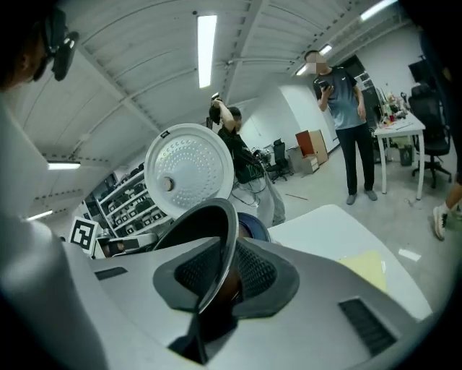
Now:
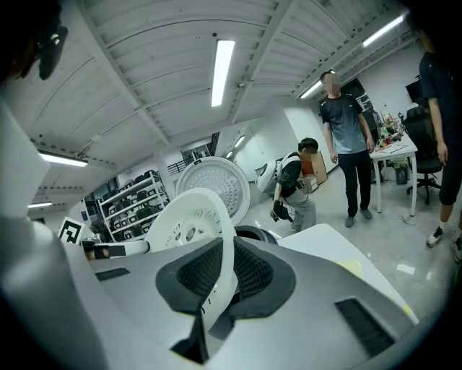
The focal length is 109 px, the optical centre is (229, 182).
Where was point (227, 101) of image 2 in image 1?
[217, 81]
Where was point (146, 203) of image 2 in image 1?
[144, 196]
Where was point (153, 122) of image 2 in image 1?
[141, 112]
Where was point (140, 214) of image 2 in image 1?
[139, 207]
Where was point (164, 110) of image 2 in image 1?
[151, 98]
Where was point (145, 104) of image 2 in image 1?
[129, 94]
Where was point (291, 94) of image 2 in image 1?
[287, 71]
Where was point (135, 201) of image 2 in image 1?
[133, 196]
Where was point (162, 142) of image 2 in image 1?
[153, 131]
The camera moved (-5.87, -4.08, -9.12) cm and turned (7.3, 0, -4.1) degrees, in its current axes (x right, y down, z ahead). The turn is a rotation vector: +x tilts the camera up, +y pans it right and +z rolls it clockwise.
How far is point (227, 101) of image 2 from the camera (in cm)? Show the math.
Same point in image 1: (217, 81)
Lens distortion: too large to triangulate
Depth by eye ≈ 230.6 cm
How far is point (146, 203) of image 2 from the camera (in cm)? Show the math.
Same point in image 1: (144, 196)
Lens distortion: too large to triangulate
Depth by eye ≈ 245.4 cm
